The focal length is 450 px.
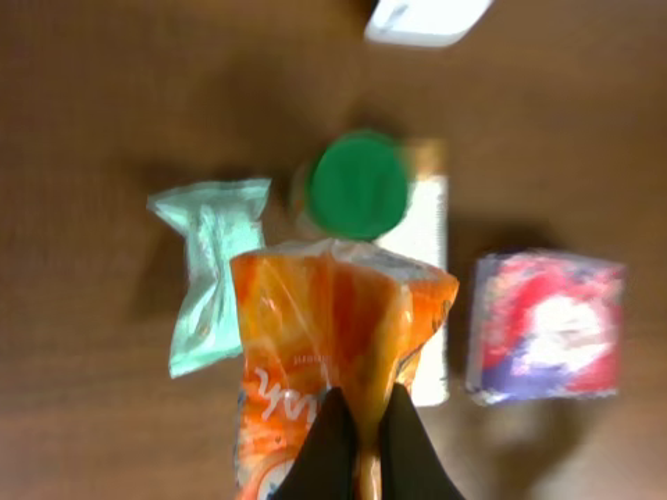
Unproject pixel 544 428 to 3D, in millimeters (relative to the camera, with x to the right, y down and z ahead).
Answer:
(212, 180, 435)

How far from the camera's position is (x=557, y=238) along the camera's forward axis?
43.4cm

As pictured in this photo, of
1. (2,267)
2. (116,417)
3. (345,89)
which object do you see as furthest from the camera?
(345,89)

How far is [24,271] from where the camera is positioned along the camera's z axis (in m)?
0.309

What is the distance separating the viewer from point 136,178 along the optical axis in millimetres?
327

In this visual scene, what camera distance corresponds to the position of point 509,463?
1.389 feet

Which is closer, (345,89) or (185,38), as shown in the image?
(185,38)

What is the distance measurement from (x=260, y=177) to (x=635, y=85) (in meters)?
0.419

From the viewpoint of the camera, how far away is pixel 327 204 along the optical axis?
28.0cm

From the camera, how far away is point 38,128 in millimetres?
310

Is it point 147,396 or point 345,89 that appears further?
point 345,89

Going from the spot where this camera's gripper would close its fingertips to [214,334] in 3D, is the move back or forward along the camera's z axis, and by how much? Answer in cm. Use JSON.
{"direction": "forward", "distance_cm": 20.6}

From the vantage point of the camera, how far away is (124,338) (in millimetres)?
327

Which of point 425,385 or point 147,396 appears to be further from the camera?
point 425,385

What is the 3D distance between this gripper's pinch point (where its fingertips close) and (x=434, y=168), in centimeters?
27.5

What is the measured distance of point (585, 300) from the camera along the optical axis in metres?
0.370

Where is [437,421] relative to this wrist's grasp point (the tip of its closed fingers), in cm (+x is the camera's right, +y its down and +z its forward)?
(8.6, 12.1, 30.5)

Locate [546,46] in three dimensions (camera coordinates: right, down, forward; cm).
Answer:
(21.1, -20.1, 42.6)

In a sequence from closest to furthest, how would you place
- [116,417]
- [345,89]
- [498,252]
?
[116,417]
[345,89]
[498,252]

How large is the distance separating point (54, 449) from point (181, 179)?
0.658 ft

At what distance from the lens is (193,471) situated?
34.2 cm

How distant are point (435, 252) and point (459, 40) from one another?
19.9cm

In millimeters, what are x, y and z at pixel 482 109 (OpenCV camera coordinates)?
(139, -130, 406)

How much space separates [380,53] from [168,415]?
0.329 metres

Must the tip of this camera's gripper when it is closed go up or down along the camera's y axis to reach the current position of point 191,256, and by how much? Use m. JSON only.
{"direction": "up", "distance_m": 0.030}

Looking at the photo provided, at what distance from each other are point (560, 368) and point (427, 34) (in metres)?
0.301

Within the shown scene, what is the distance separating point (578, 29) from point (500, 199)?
0.659 feet
